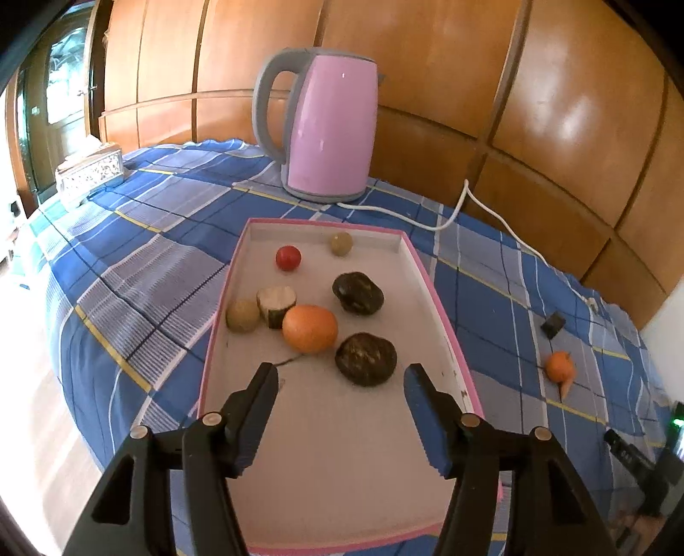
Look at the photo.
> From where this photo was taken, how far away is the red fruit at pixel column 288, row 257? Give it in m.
The red fruit at pixel column 288, row 257 sits about 0.257 m away.
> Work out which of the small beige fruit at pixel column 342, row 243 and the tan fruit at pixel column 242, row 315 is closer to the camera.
I'd say the tan fruit.
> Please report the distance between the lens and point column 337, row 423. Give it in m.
Its depth is about 0.170 m.
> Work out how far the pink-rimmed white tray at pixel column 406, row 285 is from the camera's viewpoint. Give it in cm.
I'd estimate 28.2 cm.
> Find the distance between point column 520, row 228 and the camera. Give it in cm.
Maybe 45.9 cm.
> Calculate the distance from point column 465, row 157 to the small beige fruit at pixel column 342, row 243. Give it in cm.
That's roughly 35.5 cm.
